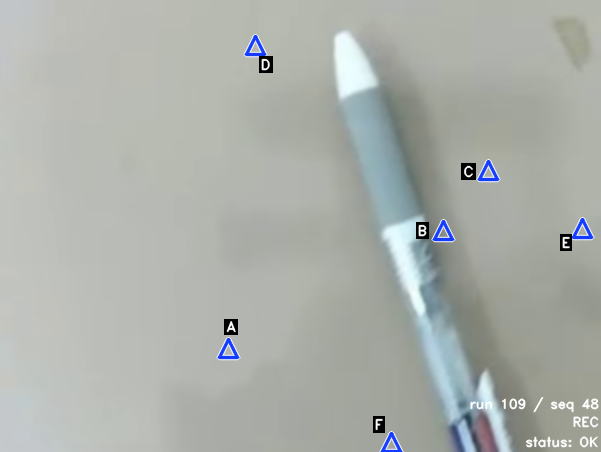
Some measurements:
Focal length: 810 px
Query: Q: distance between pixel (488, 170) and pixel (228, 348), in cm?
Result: 9 centimeters
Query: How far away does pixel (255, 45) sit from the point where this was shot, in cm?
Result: 22 centimeters
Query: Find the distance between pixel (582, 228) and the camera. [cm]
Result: 20 centimeters
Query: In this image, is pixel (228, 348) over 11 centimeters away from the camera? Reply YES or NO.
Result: YES
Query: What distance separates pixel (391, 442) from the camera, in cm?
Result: 22 centimeters
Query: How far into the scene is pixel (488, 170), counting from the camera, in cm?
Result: 20 centimeters
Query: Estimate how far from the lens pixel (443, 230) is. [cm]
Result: 21 centimeters
